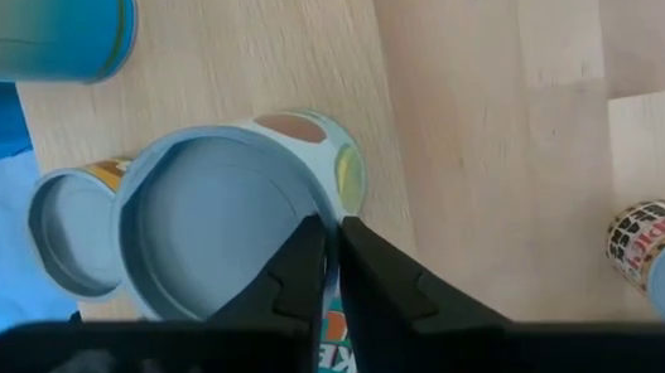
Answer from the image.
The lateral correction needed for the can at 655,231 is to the right.
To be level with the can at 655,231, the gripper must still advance 4.8 in.
